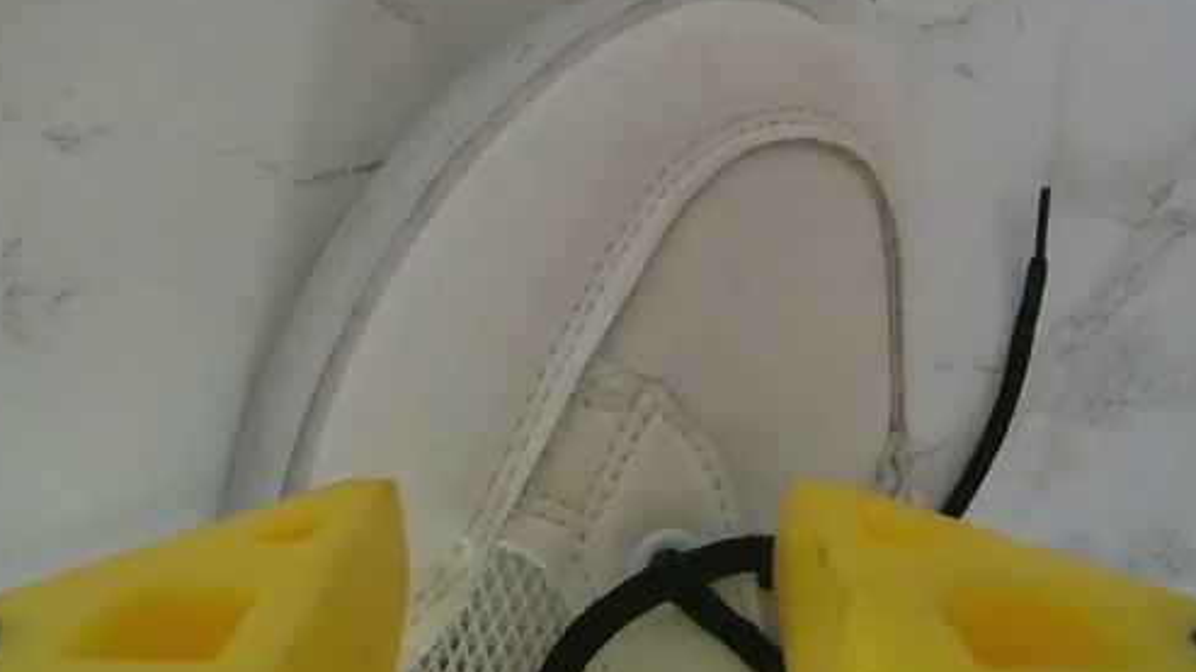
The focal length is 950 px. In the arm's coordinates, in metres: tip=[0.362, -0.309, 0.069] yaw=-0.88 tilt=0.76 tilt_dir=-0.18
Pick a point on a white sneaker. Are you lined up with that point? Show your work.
White sneaker: pixel (602, 311)
Spot straight below the gripper: (561, 514)
Gap right in the picture ≈ 0.007 m
Gap up in the picture ≈ 0.021 m
Picture right, in the arm's axes = (cos(yaw), sin(yaw)) = (cos(-0.88), sin(-0.88)) = (0.637, -0.771)
Picture up, in the arm's axes = (-sin(yaw), cos(yaw)) = (0.771, 0.637)
Move = gap right × picture right + gap up × picture up = 0.007 × (0.637, -0.771) + 0.021 × (0.771, 0.637) = (0.021, 0.008) m
New position = tip + move = (0.362, -0.309) + (0.021, 0.008) = (0.383, -0.301) m
Distance to move = √(0.021² + 0.008²) = 0.022 m
Lined up (within 0.02 m)? 0.022 ≥ 0.02, so no
